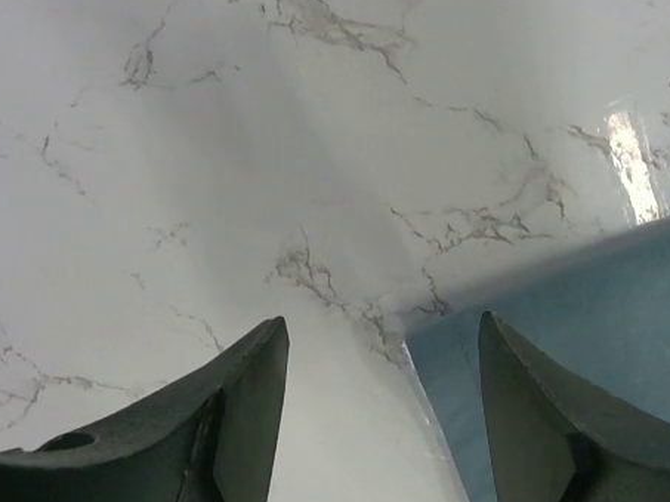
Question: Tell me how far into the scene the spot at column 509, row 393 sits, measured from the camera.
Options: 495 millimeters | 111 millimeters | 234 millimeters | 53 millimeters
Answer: 111 millimeters

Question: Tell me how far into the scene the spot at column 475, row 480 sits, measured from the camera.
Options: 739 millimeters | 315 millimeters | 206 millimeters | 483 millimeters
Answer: 206 millimeters

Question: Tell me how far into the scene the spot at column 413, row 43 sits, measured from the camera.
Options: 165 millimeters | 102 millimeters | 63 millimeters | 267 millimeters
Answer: 165 millimeters

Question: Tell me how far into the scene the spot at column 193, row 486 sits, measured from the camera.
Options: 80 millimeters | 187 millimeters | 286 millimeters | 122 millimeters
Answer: 80 millimeters

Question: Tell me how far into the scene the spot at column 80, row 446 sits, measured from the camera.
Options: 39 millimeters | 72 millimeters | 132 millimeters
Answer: 72 millimeters

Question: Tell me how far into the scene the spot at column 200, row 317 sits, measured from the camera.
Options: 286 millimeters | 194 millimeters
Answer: 194 millimeters

